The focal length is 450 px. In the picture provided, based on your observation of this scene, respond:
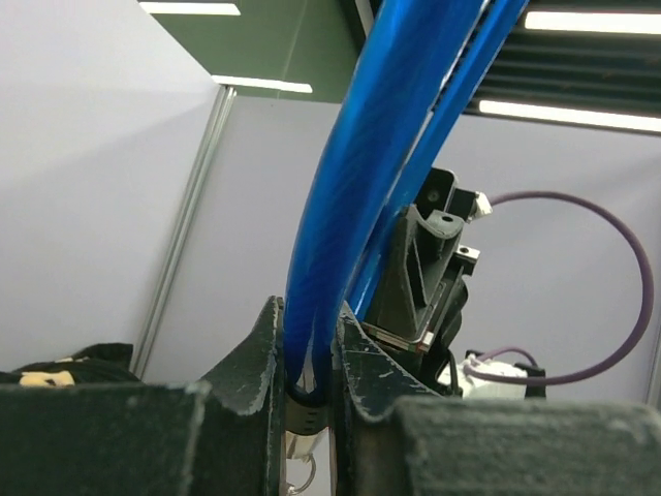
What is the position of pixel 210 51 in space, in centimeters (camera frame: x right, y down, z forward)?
(-71.1, -115.8, 258.5)

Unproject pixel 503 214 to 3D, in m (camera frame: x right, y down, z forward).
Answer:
(0.348, -0.068, 0.917)

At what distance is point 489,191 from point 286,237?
0.446 metres

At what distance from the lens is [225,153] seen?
44.00 inches

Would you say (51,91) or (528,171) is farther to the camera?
(528,171)

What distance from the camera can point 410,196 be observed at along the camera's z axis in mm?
216

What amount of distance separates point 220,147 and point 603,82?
245.3 cm

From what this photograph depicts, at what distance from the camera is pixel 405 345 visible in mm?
250

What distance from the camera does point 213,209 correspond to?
109.8cm

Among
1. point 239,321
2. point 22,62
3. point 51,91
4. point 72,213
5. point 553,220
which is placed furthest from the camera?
point 239,321

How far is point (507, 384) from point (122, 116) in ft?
2.733

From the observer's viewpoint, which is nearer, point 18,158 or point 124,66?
point 18,158

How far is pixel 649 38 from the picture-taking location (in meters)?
2.234

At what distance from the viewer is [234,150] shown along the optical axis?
1.111 meters

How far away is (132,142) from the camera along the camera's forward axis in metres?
0.917

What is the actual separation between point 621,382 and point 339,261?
2.976ft

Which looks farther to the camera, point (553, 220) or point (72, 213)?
point (553, 220)

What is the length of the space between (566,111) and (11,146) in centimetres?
303.3

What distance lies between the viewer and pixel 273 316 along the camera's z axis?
123 millimetres

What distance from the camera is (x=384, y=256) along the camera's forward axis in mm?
219

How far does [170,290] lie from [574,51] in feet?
8.055

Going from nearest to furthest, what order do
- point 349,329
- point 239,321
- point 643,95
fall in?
point 349,329 → point 239,321 → point 643,95

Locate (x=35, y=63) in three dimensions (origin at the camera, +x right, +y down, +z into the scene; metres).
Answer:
(-0.477, -0.298, 0.692)
